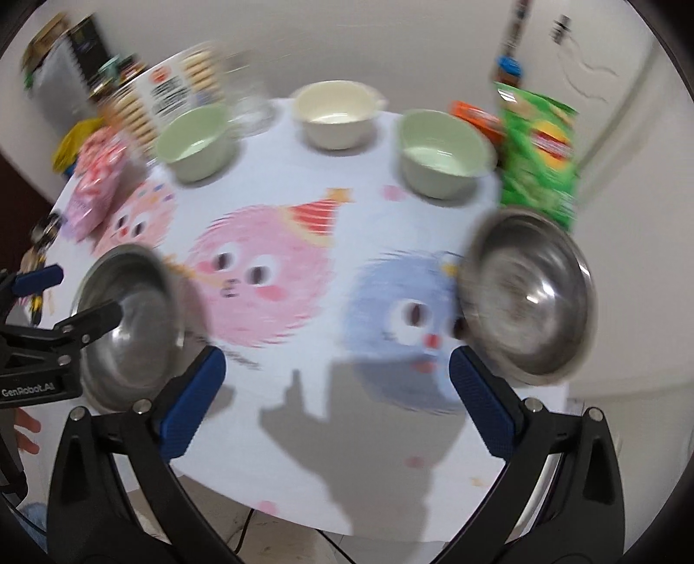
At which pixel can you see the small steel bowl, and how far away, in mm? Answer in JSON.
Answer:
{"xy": [526, 295], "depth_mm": 254}

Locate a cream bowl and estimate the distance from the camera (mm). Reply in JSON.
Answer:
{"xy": [334, 113], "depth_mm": 349}

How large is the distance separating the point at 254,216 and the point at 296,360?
0.551 feet

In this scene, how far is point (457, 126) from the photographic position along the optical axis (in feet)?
0.907

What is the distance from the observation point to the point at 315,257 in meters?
0.275

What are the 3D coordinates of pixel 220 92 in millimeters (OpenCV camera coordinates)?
(-156, -245, 276)

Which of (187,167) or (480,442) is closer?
(480,442)

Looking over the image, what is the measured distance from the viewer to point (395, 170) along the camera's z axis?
318 millimetres

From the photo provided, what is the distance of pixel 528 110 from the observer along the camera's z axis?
8.37 inches

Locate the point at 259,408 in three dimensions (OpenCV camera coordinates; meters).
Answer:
(-0.072, 0.128, 0.221)

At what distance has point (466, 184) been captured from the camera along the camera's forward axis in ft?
0.838

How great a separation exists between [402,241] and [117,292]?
336 millimetres

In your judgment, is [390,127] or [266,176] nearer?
[266,176]

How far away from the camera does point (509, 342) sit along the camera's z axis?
0.775 feet

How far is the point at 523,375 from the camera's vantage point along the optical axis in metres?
0.178

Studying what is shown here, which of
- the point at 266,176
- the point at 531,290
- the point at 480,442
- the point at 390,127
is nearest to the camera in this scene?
the point at 480,442

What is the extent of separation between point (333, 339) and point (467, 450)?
182mm

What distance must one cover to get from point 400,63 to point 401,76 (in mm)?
53

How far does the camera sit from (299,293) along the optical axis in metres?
0.261
